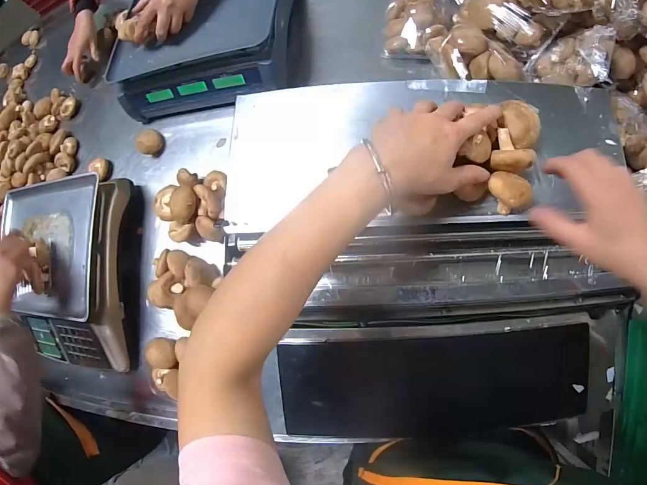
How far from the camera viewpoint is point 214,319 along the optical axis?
0.855 feet

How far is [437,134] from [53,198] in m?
0.729

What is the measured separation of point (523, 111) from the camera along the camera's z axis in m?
0.353

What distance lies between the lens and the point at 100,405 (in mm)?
639

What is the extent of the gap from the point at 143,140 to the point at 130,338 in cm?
37.2

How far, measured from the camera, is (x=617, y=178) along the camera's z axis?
0.239 m

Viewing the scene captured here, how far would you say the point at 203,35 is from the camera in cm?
57.7

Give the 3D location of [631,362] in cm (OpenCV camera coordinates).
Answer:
(47.8, 19.7, 44.1)

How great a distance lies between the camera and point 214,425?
9.16 inches

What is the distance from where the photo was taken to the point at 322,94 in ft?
1.470

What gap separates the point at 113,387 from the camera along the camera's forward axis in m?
0.652

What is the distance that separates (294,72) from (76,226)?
496 millimetres

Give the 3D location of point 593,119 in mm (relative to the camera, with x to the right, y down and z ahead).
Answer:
(335, -162, 380)

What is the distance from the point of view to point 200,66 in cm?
59.5

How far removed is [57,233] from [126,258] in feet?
0.524

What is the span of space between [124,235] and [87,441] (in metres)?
0.456

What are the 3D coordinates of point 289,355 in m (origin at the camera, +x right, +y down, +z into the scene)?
(-0.044, 0.138, 0.460)
